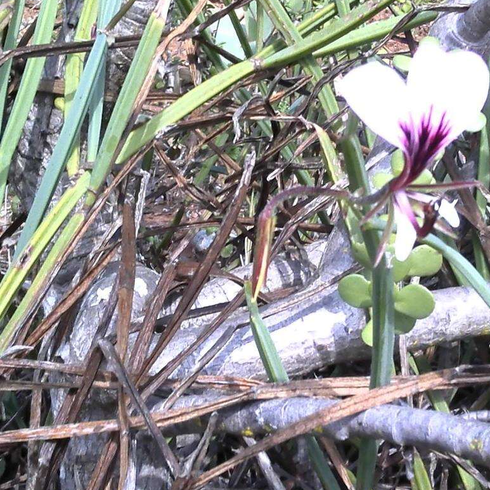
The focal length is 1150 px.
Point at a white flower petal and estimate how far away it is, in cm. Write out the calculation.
Pixel: (448, 83)
Edges: (416, 50), (478, 115)
Size in the image = sqrt((478 - 416)**2 + (115 - 50)**2) = 90 px
Physical size ~ 2.2 cm
Depth = focal length * physical size / size in the image = 1150 * 2.2 / 90 = 28.1 cm
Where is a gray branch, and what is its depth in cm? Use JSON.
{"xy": [447, 321], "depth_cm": 39.3}
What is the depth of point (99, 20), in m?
0.417
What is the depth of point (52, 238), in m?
0.406
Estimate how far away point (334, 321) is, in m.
0.393
